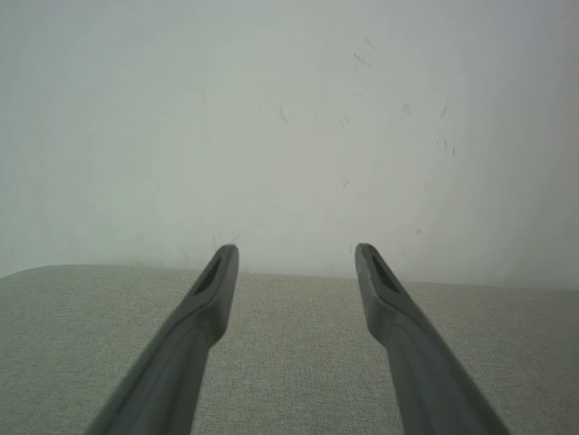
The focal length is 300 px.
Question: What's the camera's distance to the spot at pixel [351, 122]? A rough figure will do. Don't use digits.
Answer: forty-eight centimetres

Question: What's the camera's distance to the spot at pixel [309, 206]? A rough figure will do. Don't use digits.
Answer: fifty-four centimetres

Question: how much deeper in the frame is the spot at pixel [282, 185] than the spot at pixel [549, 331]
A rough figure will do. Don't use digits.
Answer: nineteen centimetres

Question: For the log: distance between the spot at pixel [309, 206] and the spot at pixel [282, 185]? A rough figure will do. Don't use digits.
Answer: six centimetres

